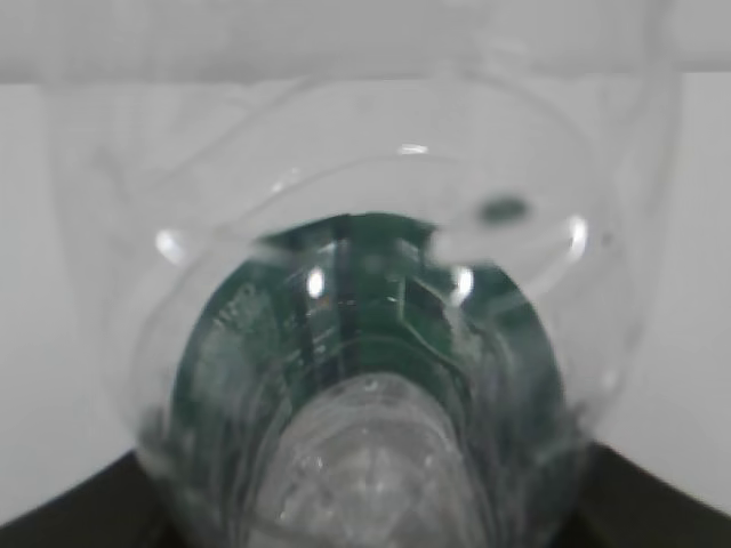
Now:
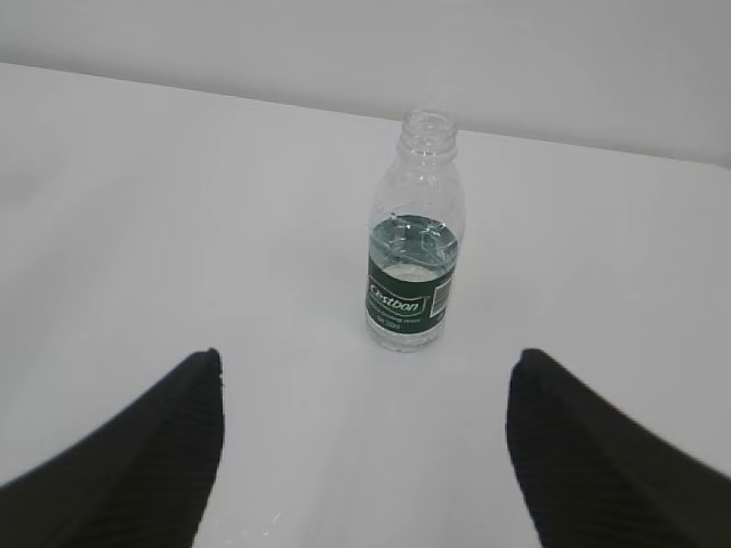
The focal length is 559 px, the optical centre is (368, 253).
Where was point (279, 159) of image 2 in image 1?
[33, 172]
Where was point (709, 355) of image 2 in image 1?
out of view
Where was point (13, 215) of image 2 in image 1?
out of view
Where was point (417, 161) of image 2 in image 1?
out of view
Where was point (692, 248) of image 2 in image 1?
out of view
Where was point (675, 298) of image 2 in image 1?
out of view
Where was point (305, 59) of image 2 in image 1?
out of view
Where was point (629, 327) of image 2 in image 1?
out of view
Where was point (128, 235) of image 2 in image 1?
out of view
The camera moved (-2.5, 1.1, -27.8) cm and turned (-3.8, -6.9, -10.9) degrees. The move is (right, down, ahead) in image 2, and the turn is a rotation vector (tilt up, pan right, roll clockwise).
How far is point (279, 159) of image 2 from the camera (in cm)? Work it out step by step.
In image 1: (33, 172)
Lens distortion: small
Corrected for the turn = (33, 172) rotated by (3.8, 6.9, 10.9) degrees = (137, 87)
Disparity in x = 137 - 279 = -142 px
Pixels from centre = 137 - 368 = -231 px
Depth = (focal length * move right - pixels from centre * move ahead) / disparity = (559 * (-2.5) - (-231) * (-27.8)) / (-142) = (-1397.5 - 6421.8) / (-142) = -7819.3 / (-142) = 55.1 cm
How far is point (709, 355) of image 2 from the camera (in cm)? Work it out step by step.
In image 1: out of view, so can't triangulate
Depth: about 40.6 cm
